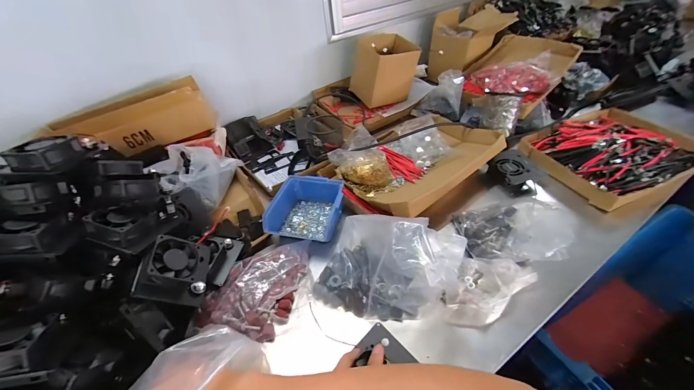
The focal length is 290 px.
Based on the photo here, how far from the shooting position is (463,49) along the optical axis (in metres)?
0.904

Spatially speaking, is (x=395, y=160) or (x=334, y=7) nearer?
(x=395, y=160)

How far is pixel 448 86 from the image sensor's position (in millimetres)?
811

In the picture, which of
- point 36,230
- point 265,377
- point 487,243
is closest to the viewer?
point 265,377

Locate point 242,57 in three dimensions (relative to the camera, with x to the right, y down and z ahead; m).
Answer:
(-0.289, -0.380, 0.811)

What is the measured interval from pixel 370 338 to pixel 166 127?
57.9cm

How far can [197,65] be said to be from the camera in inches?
31.51

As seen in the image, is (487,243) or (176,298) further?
(487,243)

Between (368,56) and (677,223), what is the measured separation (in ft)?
2.900

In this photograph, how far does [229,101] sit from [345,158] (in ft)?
1.451

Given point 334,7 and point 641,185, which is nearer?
point 641,185

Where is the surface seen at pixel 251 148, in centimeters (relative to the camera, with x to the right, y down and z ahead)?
(-25.2, -12.1, 77.3)

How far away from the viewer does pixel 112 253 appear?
39.2 centimetres

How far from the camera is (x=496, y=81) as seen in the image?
0.798 meters

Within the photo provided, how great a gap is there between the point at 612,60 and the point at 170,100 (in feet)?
4.356

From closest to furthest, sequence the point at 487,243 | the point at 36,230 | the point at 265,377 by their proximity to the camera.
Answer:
the point at 265,377
the point at 36,230
the point at 487,243

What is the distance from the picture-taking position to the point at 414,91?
3.175 ft

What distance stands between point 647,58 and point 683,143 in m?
0.423

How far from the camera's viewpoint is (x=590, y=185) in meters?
0.563

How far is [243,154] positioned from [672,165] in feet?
3.077

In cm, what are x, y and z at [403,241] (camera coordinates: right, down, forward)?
(7.0, 5.8, 36.6)

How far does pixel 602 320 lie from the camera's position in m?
0.778

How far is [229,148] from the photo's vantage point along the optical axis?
74.8 centimetres
